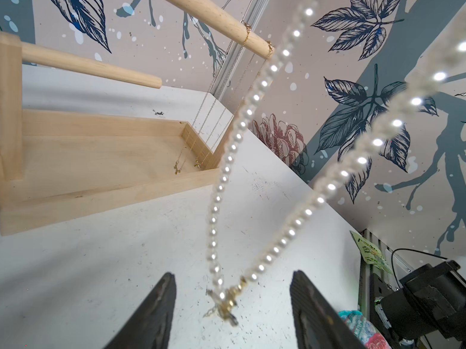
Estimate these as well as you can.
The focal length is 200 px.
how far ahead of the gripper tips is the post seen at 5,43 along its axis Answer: 11.7 cm
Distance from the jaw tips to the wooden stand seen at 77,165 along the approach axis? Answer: 19.2 cm
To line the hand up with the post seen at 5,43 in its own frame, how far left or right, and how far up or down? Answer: Left by 17.6 cm, up by 9.7 cm
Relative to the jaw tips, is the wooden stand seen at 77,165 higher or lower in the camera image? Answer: Higher
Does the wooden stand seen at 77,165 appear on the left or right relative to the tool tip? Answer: Left
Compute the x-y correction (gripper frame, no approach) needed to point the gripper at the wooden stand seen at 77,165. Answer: Left by 21.9 cm, down by 4.0 cm
